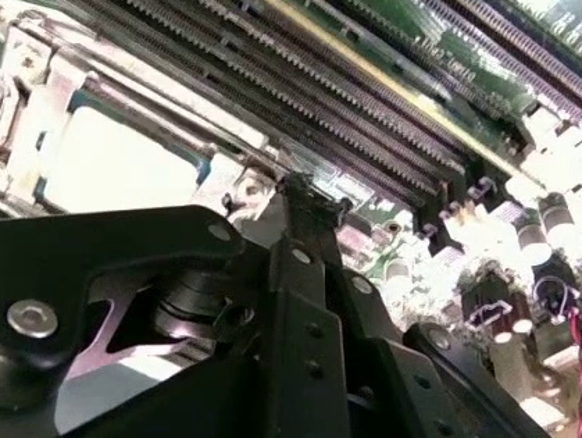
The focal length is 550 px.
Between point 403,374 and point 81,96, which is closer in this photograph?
point 403,374

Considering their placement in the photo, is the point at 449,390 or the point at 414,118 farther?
the point at 414,118

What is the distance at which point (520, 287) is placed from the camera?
183 mm

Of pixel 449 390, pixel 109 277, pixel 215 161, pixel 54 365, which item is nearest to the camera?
pixel 54 365

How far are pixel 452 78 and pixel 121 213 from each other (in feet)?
0.28

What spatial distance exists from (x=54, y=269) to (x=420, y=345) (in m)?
0.07

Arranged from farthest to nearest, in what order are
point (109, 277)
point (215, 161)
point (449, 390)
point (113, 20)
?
1. point (215, 161)
2. point (113, 20)
3. point (449, 390)
4. point (109, 277)

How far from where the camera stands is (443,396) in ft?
0.29

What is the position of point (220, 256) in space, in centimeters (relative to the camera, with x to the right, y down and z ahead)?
(-1.4, 0.7, 10.6)

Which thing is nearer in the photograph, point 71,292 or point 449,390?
point 71,292

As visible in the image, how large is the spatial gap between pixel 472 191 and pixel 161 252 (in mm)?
85

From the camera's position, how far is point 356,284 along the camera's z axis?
12.3cm

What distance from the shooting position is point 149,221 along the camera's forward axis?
0.340 feet

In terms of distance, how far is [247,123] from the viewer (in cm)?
15.4

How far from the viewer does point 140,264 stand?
0.303 ft

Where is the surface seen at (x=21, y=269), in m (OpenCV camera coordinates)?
(-0.039, 0.007, 0.077)

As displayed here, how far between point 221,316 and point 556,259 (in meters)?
0.12

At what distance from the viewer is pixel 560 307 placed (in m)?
0.16

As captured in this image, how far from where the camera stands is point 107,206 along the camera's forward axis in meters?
0.17

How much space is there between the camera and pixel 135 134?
0.498ft

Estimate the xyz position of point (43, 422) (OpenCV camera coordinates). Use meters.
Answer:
(-0.033, 0.027, 0.069)

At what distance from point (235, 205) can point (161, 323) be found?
0.220 feet
